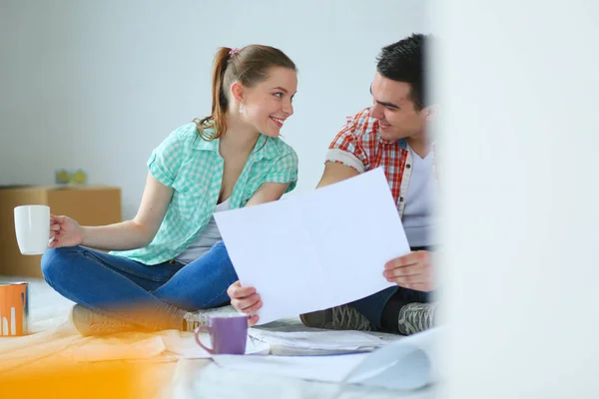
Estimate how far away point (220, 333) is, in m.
2.702
